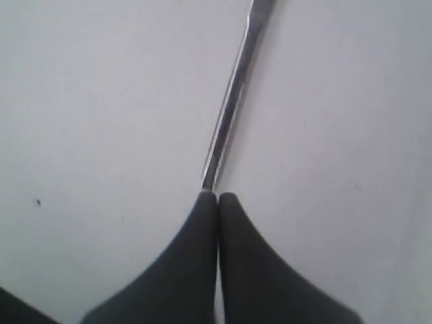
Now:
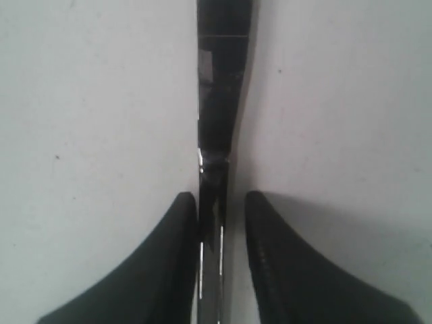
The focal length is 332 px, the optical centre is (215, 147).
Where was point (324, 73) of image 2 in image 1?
[332, 25]
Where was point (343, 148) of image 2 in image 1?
[335, 64]
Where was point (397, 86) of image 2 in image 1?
[364, 37]
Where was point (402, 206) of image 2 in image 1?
[360, 101]
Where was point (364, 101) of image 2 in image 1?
[349, 42]
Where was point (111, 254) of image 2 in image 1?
[200, 105]
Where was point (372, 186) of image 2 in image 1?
[347, 87]
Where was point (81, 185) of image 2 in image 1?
[196, 63]
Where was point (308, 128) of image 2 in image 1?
[320, 51]
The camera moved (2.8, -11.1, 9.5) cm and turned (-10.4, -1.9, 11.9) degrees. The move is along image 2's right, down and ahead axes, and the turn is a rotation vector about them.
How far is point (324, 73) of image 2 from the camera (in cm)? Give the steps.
Same point in image 1: (332, 25)
Lens distortion: small
Without the rotation = (332, 25) rotated by (10.4, 1.9, -11.9) degrees = (319, -77)
Parallax in y = -77 − 73 = -150 px
Pixels from centre = -77 − 147 = -224 px
Depth = (focal length × move down − pixels from centre × move ahead) ÷ parallax = (332 × (-11.1) − (-224) × 9.5) ÷ (-150) = (-3685.2 − (-2128)) ÷ (-150) = -1557.2 ÷ (-150) = 10.4 cm
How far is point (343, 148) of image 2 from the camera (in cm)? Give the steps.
Same point in image 1: (335, 64)
Lens distortion: small
Without the rotation = (335, 64) rotated by (10.4, 1.9, -11.9) degrees = (329, -32)
Parallax in y = -32 − 148 = -180 px
Pixels from centre = -32 − 147 = -179 px
Depth = (focal length × move down − pixels from centre × move ahead) ÷ parallax = (332 × (-11.1) − (-179) × 9.5) ÷ (-180) = (-3685.2 − (-1700.5)) ÷ (-180) = -1984.7 ÷ (-180) = 11.0 cm
